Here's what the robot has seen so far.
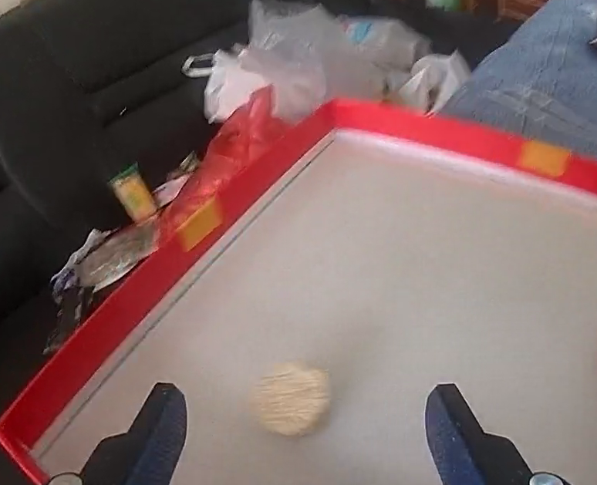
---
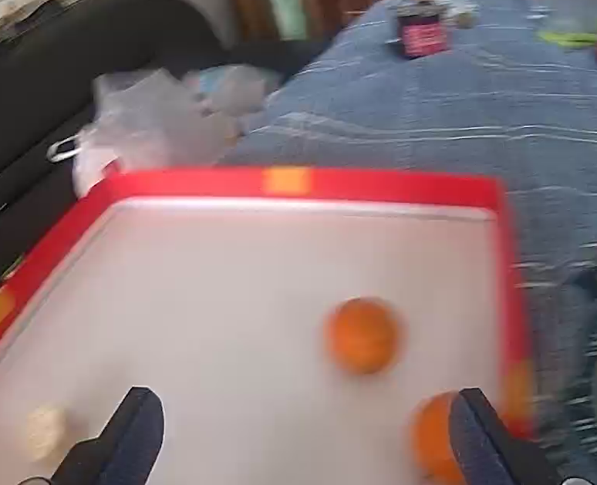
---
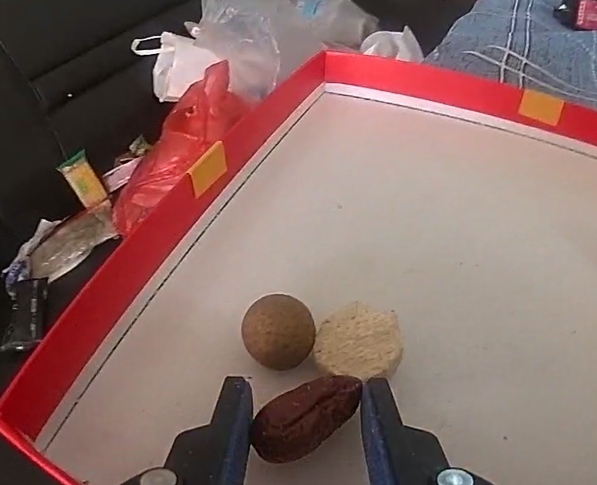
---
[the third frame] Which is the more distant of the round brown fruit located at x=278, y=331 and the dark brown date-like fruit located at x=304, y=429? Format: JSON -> {"result": "round brown fruit"}
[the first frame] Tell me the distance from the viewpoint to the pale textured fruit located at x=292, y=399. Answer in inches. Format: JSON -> {"result_in": 5.7}
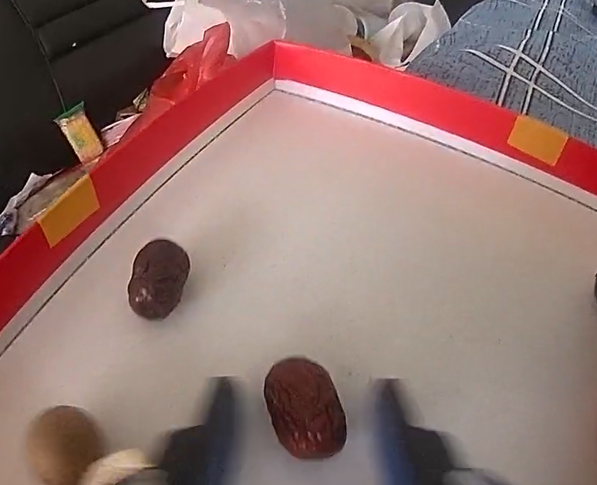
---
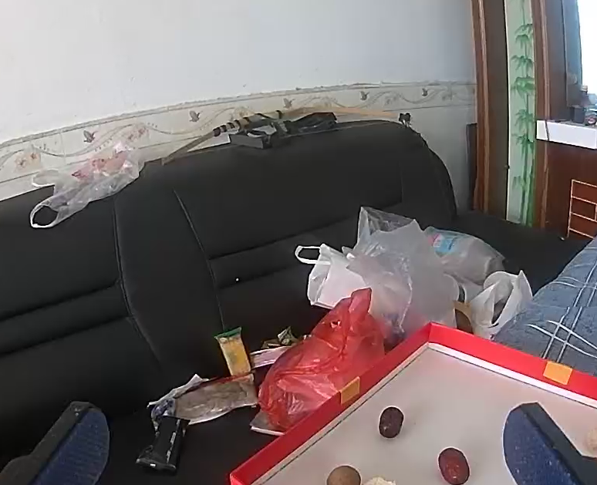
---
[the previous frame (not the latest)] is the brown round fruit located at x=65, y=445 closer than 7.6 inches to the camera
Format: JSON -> {"result": true}
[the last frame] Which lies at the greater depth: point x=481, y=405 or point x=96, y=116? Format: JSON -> {"result": "point x=96, y=116"}
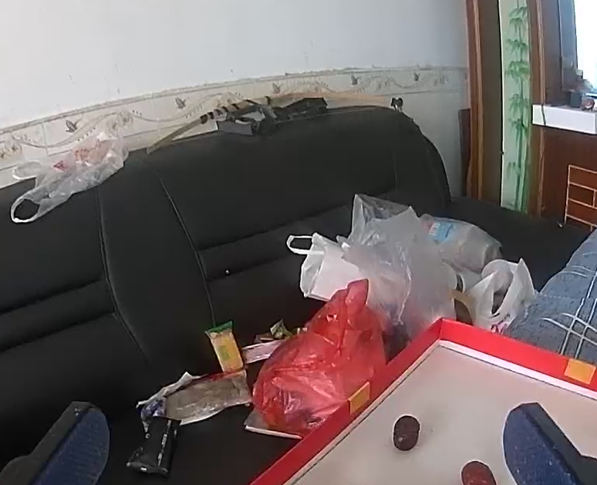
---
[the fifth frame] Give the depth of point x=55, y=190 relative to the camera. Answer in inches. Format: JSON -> {"result_in": 37.8}
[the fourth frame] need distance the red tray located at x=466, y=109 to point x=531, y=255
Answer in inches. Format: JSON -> {"result_in": 2.8}
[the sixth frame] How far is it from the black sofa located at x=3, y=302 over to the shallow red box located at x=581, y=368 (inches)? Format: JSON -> {"result_in": 36.9}
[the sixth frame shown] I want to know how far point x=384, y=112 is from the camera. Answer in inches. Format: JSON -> {"result_in": 54.0}
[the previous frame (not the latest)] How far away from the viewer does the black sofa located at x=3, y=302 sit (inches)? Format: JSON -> {"result_in": 32.9}
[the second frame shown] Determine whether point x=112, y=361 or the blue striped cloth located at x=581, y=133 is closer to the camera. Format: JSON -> {"result": "point x=112, y=361"}
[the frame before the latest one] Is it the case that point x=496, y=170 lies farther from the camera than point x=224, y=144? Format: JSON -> {"result": true}
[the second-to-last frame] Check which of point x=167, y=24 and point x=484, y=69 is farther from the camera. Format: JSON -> {"result": "point x=484, y=69"}
